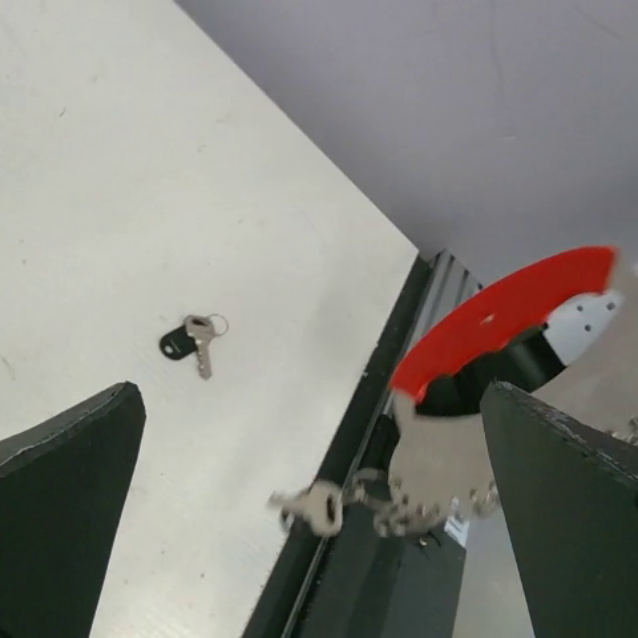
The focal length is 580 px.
Imagine a barrier running down the left edge of the frame. Which would be nearer to it sideways, the key at x=202, y=338 or the red tag at x=509, y=313?
Answer: the key
A puck slides from the key at x=202, y=338 horizontally toward the right border of the image. Will it go over the image's central vertical line?
Answer: yes
If a grasp were aimed at the exact centre of this view, on which side of the gripper would the red tag at x=509, y=313 be, left or right?
Answer: right
